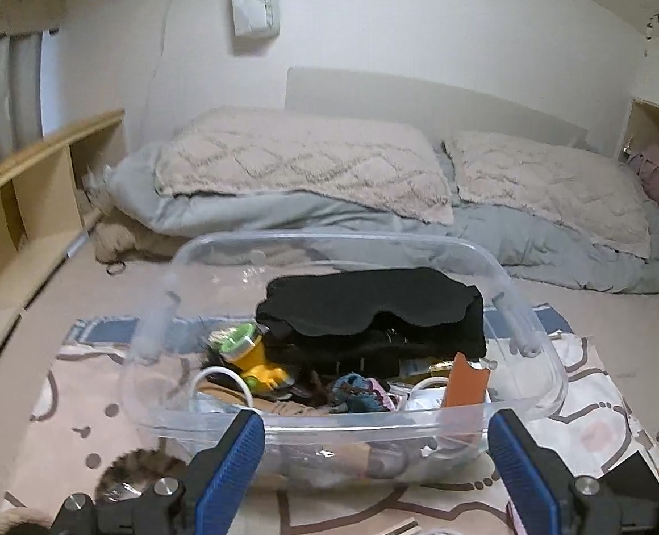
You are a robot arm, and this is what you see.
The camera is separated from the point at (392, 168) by 29.4 inches.
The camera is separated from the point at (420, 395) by 12.8 inches.
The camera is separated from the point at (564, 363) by 19.0 inches.
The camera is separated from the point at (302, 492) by 13.3 inches.
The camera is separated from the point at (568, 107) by 40.5 inches.
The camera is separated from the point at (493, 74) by 38.7 inches.
